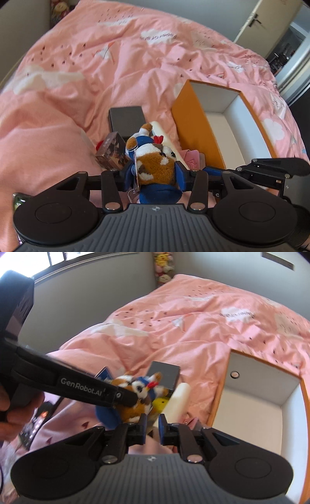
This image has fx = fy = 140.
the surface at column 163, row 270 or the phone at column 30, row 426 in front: The phone at column 30, row 426
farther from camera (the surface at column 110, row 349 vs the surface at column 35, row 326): The surface at column 35, row 326
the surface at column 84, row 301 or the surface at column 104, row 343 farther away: The surface at column 84, row 301
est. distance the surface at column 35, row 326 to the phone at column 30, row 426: 115 centimetres
